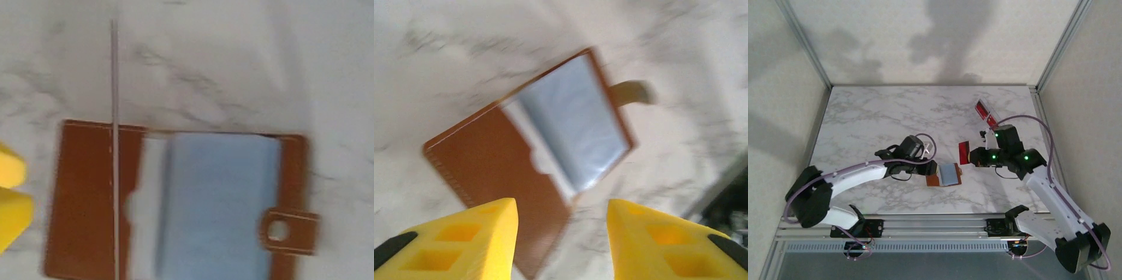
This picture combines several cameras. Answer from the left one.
Looking at this photo, what's the depth of pixel 109,140?

30.6 cm

Which one is less deep in the scene, pixel 364,126 or pixel 129,95?

pixel 364,126

In terms of depth, which comes first from the camera: pixel 18,220 or pixel 53,252?

pixel 18,220

Straight-line distance, the wallet at 91,204 to pixel 129,95?

8.1 cm

Tell me the distance between the camera and the wallet at 91,204.

29.7 cm

